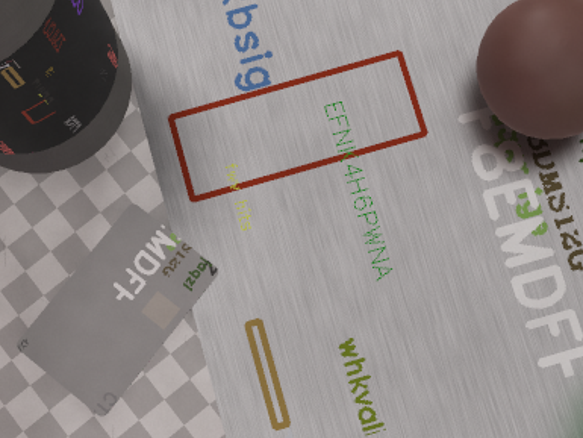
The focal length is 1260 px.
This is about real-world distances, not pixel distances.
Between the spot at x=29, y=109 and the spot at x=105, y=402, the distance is 14.9 cm.
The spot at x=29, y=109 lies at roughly 50.7 cm from the camera.
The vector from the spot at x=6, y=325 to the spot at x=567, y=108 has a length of 27.4 cm.
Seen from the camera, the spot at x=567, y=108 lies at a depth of 54.3 cm.
